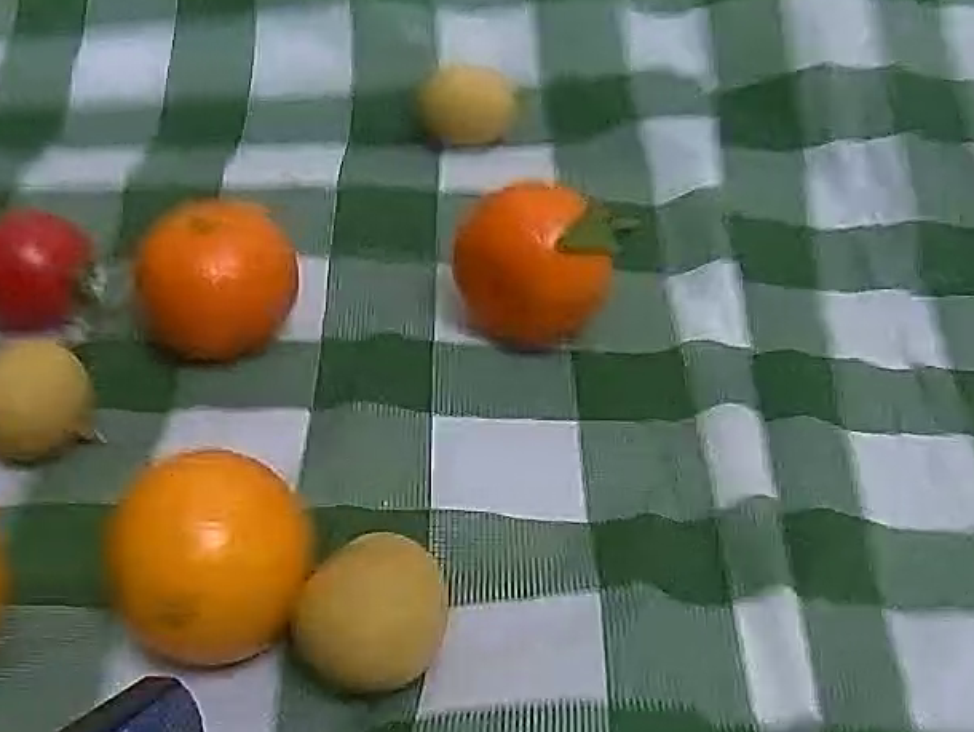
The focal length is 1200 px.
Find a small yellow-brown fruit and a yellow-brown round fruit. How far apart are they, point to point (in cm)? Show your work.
Small yellow-brown fruit: pixel (32, 400), depth ≈ 23.8 cm
Yellow-brown round fruit: pixel (369, 616), depth ≈ 20.5 cm
Offset in the image plane ≈ 9.0 cm
Depth offset = 23.8 − 20.5 = 3.3 cm
Total distance = √(offset in the image plane² + depth offset²) = √(9.0² + 3.3²) = 9.6 cm
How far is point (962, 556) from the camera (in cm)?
24.7
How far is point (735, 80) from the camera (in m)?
0.369
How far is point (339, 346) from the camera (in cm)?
28.3
